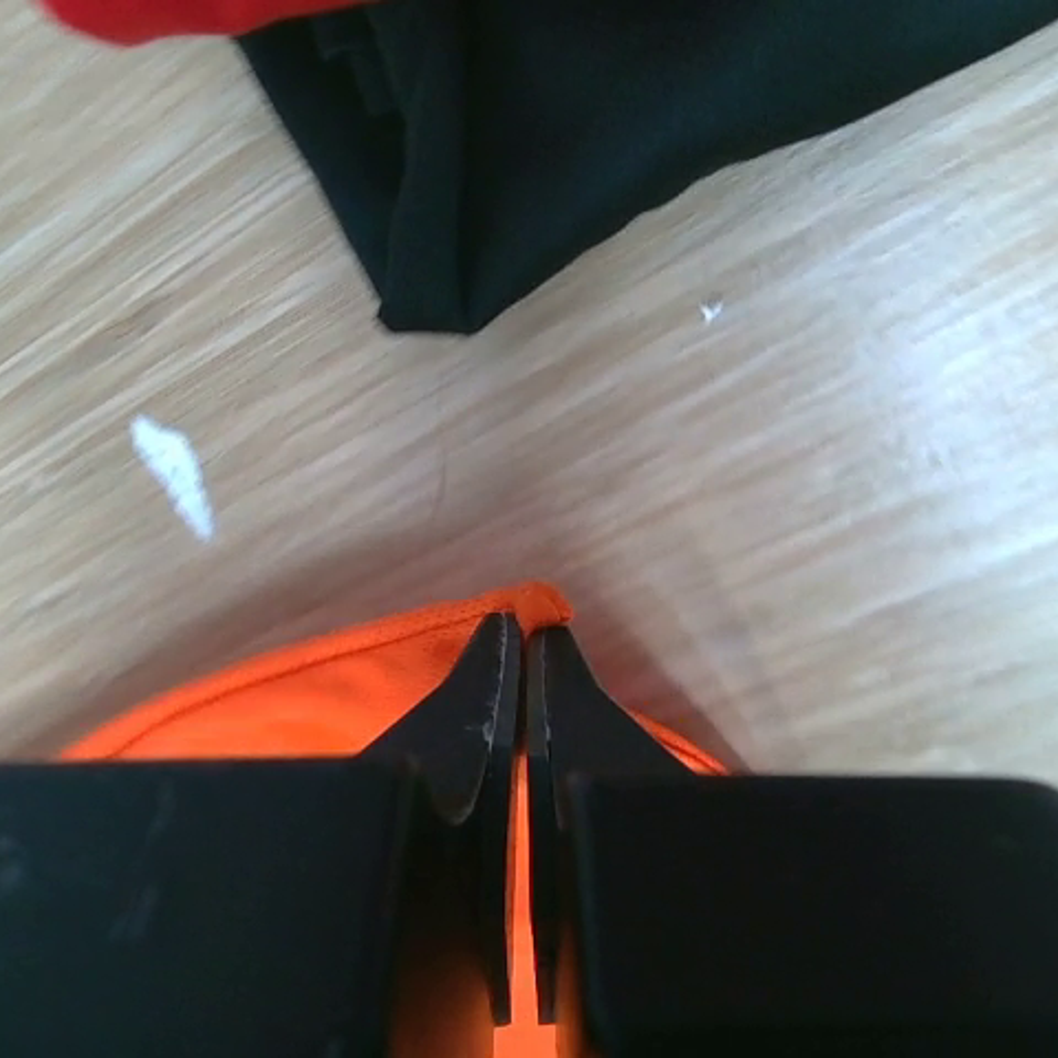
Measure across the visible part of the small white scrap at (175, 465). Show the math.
True span: about 2.7 cm
Edges: (141, 414), (213, 522)
Span in pixels = sqrt((213 - 141)^2 + (522 - 414)^2) = 130 px
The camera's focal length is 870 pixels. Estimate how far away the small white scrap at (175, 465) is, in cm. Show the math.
Depth = focal length * true span / span in pixels = 870 * 2.7 / 130 = 18.1 cm
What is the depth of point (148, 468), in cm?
18.6
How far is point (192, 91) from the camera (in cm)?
15.6
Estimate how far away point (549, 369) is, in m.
0.166
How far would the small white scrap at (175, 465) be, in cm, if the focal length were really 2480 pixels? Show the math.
Depth = focal length * true span / span in pixels = 2480 * 2.7 / 130 = 51.5 cm
